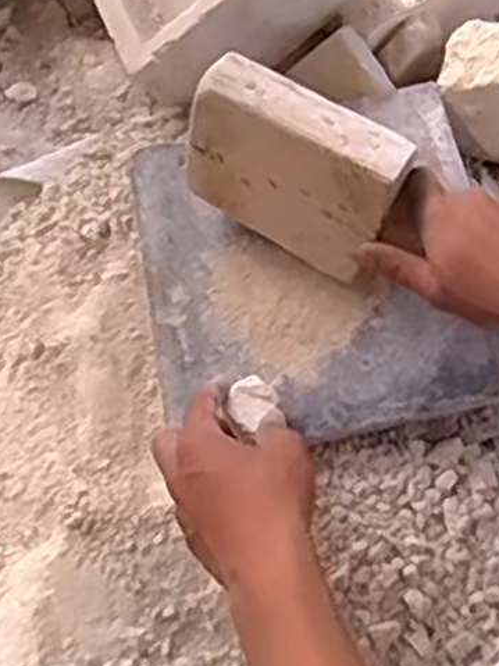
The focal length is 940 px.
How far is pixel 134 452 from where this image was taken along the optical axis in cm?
64.1

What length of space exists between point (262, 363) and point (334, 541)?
0.400 feet

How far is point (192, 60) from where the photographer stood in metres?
0.72

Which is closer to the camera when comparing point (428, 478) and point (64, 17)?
point (428, 478)

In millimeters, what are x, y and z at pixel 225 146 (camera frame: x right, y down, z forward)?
(-16, -122, 609)

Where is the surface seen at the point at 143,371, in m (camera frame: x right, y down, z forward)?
(-0.073, 0.025, 0.667)

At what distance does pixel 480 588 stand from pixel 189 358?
0.792 feet

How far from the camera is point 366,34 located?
726 mm

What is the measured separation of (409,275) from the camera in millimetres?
592

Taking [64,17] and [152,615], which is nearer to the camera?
[152,615]

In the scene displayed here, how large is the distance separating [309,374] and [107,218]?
19.6 cm

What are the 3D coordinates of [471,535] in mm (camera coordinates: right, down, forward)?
(146, 130, 641)

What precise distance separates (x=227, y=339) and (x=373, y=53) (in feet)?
0.85

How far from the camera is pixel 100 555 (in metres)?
0.62

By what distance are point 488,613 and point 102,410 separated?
28.4cm

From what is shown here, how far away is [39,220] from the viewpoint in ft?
2.38

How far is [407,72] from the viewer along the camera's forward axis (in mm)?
740

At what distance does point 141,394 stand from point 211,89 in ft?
0.70

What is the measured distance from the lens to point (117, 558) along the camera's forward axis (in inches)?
24.43

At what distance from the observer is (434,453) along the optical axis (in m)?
0.65
